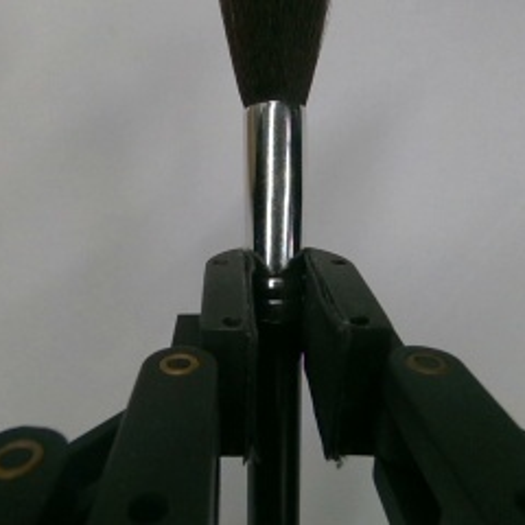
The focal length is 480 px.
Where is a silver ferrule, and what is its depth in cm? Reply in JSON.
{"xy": [274, 117], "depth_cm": 8.6}
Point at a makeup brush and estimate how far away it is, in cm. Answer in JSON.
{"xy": [274, 27], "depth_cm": 8.5}
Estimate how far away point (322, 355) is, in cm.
8.1
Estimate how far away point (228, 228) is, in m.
0.18
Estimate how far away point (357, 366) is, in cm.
7.4
